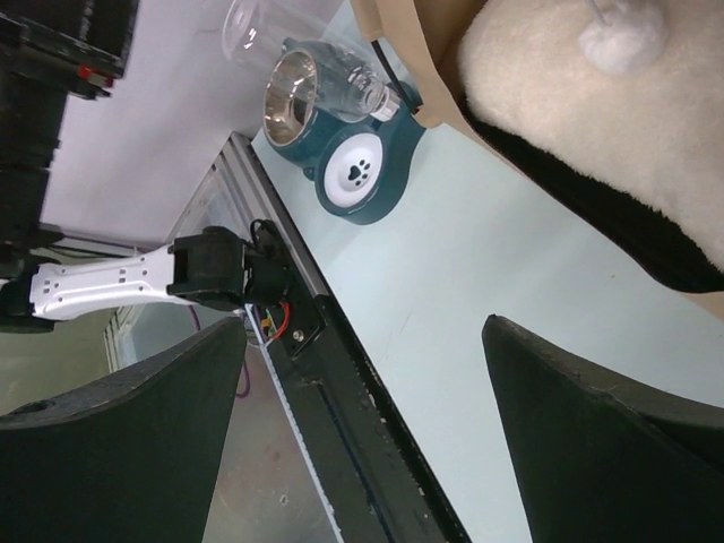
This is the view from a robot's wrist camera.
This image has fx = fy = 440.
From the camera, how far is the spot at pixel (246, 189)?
694 millimetres
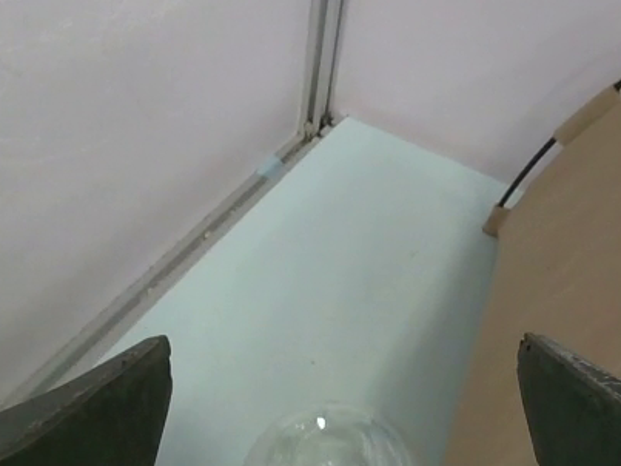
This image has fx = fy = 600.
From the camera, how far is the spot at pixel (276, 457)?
219 millimetres
